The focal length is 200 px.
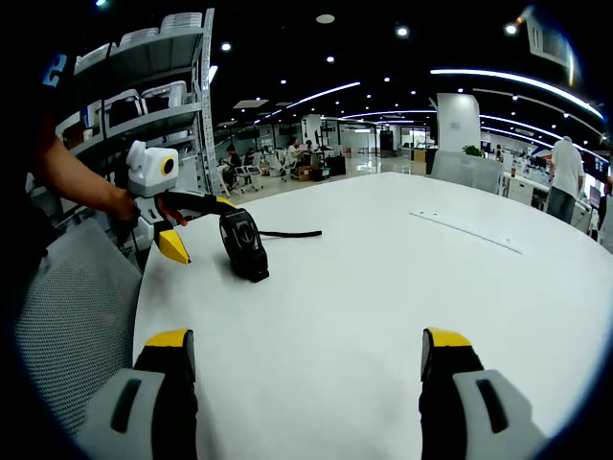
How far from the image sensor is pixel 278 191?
411.8cm

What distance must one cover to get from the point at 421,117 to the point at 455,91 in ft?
5.275

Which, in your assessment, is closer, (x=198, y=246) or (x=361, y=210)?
(x=198, y=246)

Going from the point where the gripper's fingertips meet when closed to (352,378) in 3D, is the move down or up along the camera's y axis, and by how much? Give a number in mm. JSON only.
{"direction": "down", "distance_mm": 54}

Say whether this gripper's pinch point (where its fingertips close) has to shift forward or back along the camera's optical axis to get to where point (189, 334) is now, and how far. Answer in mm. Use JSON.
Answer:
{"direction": "back", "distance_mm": 34}

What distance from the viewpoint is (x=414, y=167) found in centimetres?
491.6

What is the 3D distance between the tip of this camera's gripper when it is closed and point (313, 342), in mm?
61

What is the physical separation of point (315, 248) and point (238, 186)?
4.880 metres

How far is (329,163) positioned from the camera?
4979 millimetres

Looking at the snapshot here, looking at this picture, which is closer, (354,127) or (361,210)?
(361,210)

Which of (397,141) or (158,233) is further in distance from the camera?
(397,141)

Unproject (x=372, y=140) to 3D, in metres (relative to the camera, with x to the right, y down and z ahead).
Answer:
(1.899, -2.964, 5.527)

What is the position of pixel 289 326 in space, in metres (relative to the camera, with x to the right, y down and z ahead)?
(-0.021, 0.092, 0.194)

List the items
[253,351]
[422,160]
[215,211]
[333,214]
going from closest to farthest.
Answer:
[253,351] < [215,211] < [333,214] < [422,160]

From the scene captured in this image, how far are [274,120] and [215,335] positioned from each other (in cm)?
660.1

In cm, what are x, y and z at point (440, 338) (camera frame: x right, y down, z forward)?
(6.9, 5.4, 8.1)

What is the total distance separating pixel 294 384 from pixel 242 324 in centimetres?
9.2

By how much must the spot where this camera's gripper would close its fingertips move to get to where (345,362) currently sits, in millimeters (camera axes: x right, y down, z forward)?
(26, 47, 24)

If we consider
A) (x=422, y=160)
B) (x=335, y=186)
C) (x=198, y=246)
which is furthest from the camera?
(x=422, y=160)

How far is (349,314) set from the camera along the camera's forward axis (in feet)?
0.660

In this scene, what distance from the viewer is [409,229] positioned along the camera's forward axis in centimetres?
37.3

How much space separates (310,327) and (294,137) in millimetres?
6268

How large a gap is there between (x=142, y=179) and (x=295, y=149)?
5.784m

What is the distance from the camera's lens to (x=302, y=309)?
0.707 ft

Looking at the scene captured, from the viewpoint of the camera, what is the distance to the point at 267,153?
17.426 ft

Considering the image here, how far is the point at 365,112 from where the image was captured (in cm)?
535.9

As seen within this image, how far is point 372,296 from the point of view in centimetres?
22.2
